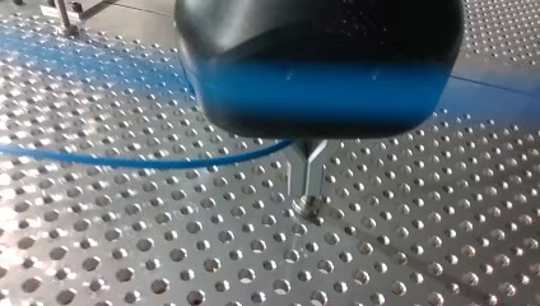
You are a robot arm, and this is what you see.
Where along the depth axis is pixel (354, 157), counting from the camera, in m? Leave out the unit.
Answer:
0.290
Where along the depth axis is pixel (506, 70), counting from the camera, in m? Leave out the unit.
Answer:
0.410
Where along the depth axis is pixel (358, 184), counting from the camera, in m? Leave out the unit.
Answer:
0.269
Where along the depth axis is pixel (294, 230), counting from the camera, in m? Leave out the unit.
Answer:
0.236
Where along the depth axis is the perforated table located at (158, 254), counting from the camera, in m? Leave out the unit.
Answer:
0.214
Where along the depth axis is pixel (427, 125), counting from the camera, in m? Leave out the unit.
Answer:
0.324
